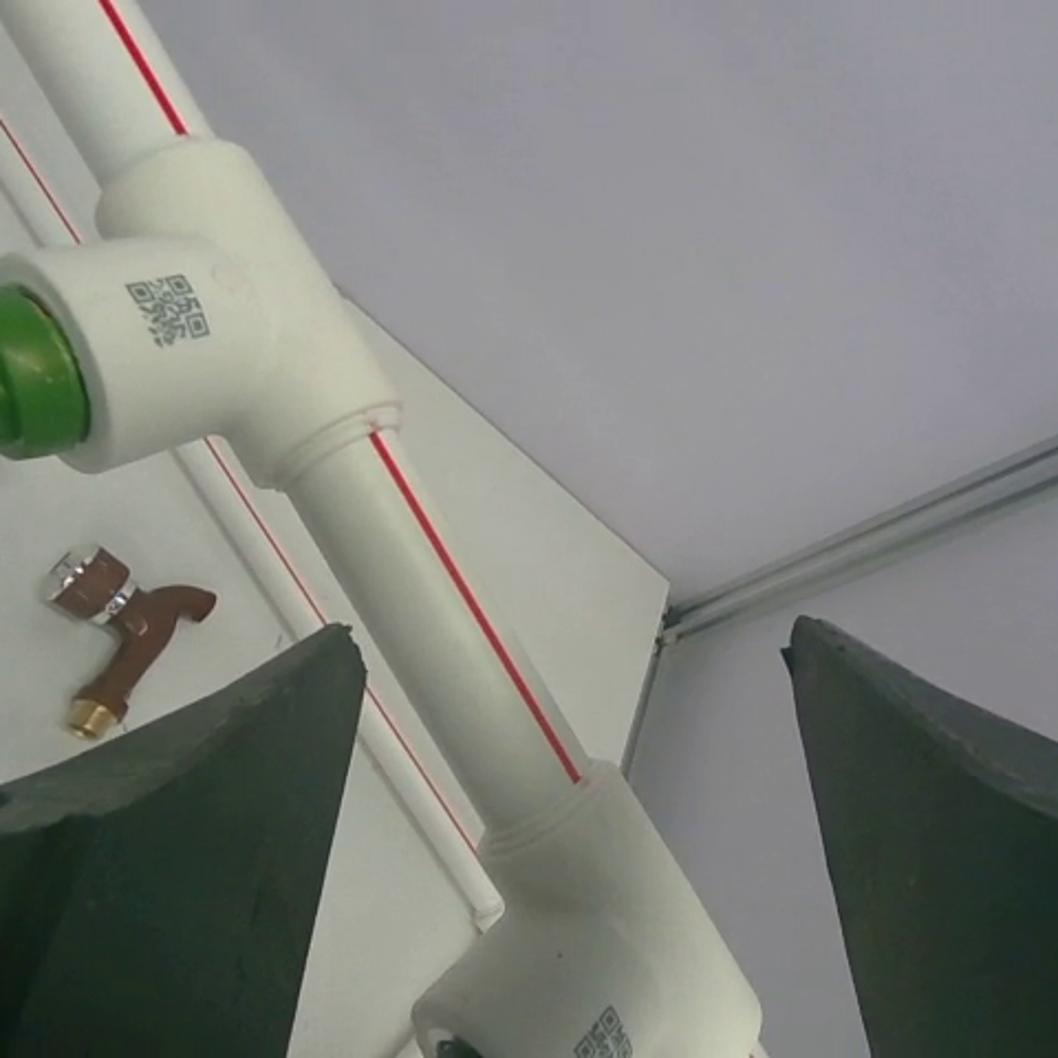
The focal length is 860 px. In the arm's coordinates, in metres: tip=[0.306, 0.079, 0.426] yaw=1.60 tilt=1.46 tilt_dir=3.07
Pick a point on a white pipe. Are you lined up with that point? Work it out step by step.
White pipe: pixel (104, 71)
Where the gripper would land, going straight down: (502, 679)
Error right in the picture ~ -0.097 m
Error up in the picture ~ 0.096 m
Picture right, in the arm's axes = (cos(yaw), sin(yaw)) = (cos(1.60), sin(1.60)) = (-0.029, 1.000)
Picture up, in the arm's axes = (-sin(yaw), cos(yaw)) = (-1.000, -0.029)
Move = error right * picture right + error up * picture up = -0.097 * (-0.029, 1.000) + 0.096 * (-1.000, -0.029) = (-0.093, -0.100) m
New position = tip + move = (0.306, 0.079) + (-0.093, -0.100) = (0.213, -0.021) m
Length of the move = sqrt((-0.093)**2 + (-0.100)**2) = 0.137 m
Lined up (within 0.02 m)? 0.137 >= 0.02, so no
